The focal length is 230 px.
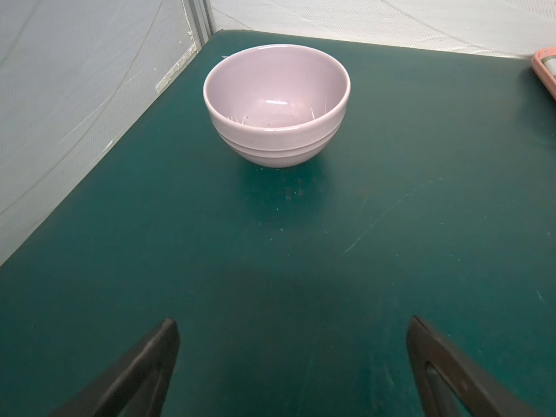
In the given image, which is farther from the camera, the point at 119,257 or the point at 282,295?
the point at 119,257

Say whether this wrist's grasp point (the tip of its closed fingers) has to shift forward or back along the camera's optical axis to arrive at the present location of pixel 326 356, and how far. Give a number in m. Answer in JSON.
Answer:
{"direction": "forward", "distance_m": 0.037}

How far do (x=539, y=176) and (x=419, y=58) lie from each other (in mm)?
211

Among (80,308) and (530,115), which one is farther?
(530,115)

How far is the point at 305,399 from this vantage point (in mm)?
125

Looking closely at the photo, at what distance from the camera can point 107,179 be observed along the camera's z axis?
229 millimetres

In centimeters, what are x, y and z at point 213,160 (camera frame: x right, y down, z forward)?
(-6.2, -4.5, 23.0)

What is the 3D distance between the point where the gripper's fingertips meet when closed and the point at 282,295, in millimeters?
58

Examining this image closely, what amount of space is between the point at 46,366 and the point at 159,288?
0.221 feet

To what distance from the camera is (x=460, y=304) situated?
0.143 meters

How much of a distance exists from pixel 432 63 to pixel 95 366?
17.58 inches

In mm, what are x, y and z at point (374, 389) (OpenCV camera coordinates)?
(52, 91, 124)

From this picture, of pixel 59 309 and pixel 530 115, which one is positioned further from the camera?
pixel 530 115

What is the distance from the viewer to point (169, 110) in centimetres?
28.5

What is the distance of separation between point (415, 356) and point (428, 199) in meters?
0.135

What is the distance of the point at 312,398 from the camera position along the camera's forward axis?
125mm

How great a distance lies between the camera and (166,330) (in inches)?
3.66

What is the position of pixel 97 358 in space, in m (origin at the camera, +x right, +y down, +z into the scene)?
(-0.105, 0.082, 0.145)

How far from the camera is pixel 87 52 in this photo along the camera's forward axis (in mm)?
268

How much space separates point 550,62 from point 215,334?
44.4 cm

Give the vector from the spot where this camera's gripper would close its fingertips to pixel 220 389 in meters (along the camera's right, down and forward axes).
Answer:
(-0.036, 0.043, 0.034)

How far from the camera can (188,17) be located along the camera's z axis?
392 millimetres

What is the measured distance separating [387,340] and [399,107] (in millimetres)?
226

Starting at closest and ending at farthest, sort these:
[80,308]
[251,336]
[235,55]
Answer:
[251,336], [80,308], [235,55]

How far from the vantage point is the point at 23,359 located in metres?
0.149

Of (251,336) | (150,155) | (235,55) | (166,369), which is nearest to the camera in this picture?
(166,369)

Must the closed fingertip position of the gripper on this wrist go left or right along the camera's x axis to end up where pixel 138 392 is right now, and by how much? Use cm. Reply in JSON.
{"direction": "left", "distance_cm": 5.3}
